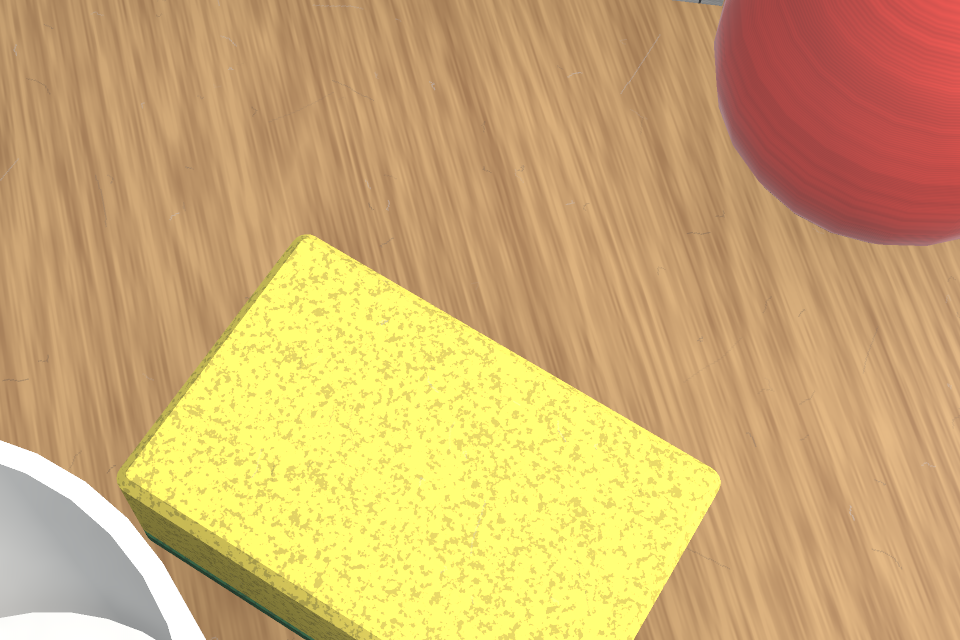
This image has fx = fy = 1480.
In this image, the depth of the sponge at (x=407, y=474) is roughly 27.0 cm.
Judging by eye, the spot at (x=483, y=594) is 26.2 cm from the camera.
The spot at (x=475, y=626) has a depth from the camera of 25.9 cm.
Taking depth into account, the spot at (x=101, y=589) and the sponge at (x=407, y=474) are 5.7 cm apart.
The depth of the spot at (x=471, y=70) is 34.9 cm.
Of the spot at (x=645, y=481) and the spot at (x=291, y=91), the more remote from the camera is the spot at (x=291, y=91).
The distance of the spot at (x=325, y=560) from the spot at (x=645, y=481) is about 6.0 cm.
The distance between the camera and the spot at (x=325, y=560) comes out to 26.3 cm.
